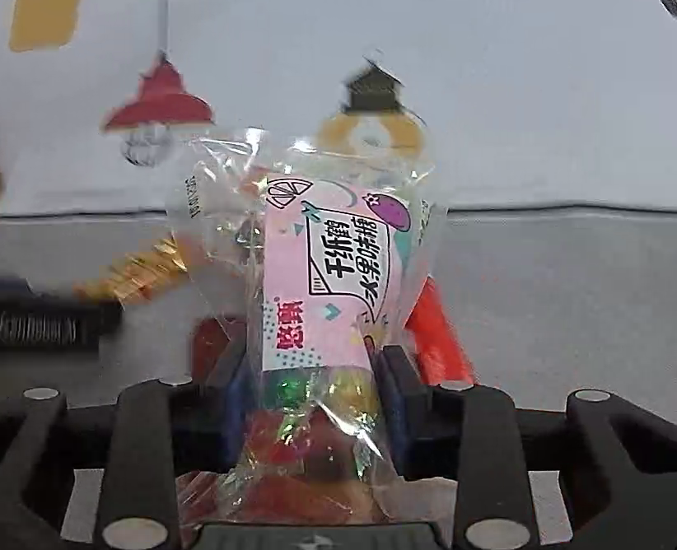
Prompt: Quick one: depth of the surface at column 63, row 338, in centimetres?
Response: 19.7

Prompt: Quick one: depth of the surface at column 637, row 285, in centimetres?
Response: 26.7

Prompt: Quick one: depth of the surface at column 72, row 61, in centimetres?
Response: 37.1

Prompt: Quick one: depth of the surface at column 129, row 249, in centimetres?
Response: 32.5

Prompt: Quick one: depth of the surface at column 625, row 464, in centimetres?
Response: 7.1

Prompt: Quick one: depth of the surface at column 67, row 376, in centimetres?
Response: 26.7

